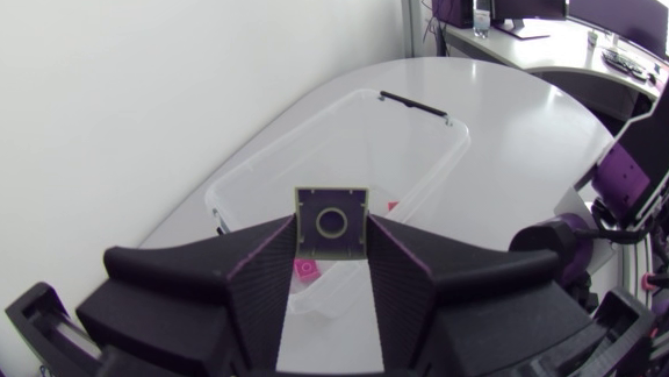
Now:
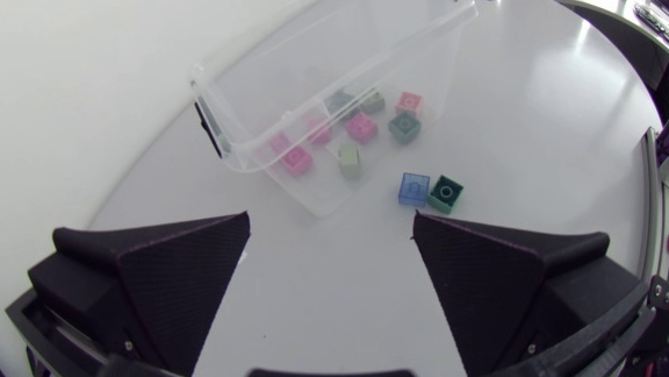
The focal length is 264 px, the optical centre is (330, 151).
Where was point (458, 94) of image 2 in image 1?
[445, 196]
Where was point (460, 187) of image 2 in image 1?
hidden
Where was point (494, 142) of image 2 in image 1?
[479, 238]
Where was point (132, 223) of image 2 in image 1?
hidden
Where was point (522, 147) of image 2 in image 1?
[503, 238]
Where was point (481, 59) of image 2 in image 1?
[464, 156]
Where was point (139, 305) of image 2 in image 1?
on the gripper
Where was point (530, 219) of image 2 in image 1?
hidden
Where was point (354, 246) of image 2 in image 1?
[365, 341]
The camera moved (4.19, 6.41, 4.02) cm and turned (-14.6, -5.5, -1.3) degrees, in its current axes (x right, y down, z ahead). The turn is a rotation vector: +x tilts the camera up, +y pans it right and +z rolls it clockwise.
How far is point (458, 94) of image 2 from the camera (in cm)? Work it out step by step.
Same point in image 1: (445, 196)
Lens distortion: too large to triangulate
Estimated depth ≈ 37.0 cm
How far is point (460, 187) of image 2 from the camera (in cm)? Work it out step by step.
Same point in image 1: hidden, so can't triangulate
Estimated depth ≈ 26.5 cm
